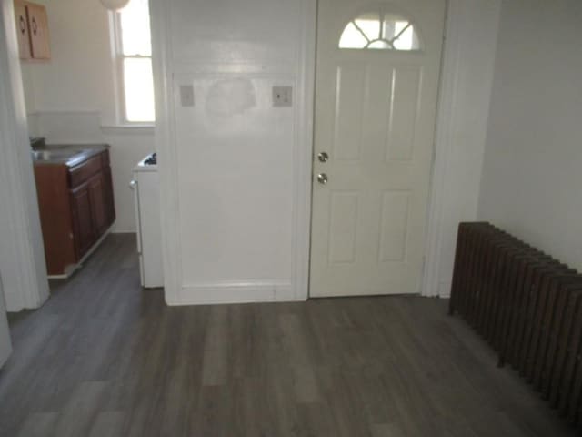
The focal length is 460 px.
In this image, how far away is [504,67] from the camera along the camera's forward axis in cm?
299

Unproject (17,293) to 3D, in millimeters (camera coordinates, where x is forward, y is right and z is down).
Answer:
(3193, -1904, 523)

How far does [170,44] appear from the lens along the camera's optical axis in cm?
289

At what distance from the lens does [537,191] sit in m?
2.63

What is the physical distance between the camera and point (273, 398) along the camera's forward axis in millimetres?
2350

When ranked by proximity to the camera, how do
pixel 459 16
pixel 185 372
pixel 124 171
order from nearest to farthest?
pixel 185 372
pixel 459 16
pixel 124 171

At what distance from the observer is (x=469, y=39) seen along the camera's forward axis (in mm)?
3055

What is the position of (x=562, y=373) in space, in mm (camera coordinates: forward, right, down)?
(2080, 1232, 704)

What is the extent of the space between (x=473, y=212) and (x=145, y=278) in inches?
99.4

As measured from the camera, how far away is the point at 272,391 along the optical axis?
2.40 metres

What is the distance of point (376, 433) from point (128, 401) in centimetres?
123

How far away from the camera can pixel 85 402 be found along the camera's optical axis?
2285 millimetres

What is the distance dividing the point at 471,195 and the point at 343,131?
1066 mm

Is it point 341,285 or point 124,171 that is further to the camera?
point 124,171

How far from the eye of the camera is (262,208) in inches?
127

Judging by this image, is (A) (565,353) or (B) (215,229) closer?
(A) (565,353)

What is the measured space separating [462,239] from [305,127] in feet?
4.20

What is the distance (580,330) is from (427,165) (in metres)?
1.61

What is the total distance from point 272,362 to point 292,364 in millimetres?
117

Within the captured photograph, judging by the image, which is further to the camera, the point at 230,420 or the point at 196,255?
the point at 196,255

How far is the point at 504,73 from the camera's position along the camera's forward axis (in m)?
2.99

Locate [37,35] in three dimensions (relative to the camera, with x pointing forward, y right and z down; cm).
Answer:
(392, -217, -156)

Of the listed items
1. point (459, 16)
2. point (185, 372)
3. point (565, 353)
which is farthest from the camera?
point (459, 16)
